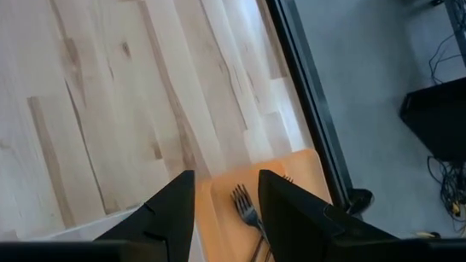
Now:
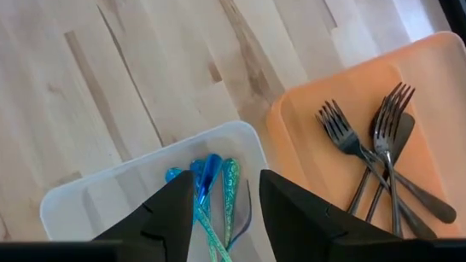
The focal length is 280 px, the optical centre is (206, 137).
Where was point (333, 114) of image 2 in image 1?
[241, 194]
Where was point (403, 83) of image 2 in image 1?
[286, 175]
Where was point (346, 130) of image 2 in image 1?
[250, 206]
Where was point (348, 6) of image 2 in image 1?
[255, 117]
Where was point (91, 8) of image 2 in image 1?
[59, 81]
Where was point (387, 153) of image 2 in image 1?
hidden
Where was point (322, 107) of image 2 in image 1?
[234, 189]
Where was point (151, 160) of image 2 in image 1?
[91, 222]
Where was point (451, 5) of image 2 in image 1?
[313, 129]
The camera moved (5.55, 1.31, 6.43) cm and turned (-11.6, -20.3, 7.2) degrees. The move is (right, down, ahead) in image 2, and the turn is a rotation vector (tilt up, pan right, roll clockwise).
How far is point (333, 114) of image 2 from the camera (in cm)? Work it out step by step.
Same point in image 1: (241, 194)
Lens distortion: small
Without the rotation = (241, 194) rotated by (11.6, 20.3, -7.2) degrees = (354, 127)
Shift in x = 354 − 333 = 21 px
Pixels from centre = 354 − 206 = 148 px
Depth = (focal length × move right − pixels from centre × move ahead) ÷ shift = (280 × 5.55 − 148 × 6.43) ÷ 21 = (1554 − 951.64) ÷ 21 = 602.36 ÷ 21 = 28.7 cm
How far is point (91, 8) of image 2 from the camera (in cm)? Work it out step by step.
Same point in image 1: (59, 81)
Lens distortion: small
Without the rotation = (59, 81) rotated by (11.6, 20.3, -7.2) degrees = (157, 41)
Shift in x = 157 − 91 = 66 px
Pixels from centre = 157 − 206 = -49 px
Depth = (focal length × move right − pixels from centre × move ahead) ÷ shift = (280 × 5.55 − (-49) × 6.43) ÷ 66 = (1554 − (-315.07)) ÷ 66 = 1869.07 ÷ 66 = 28.3 cm
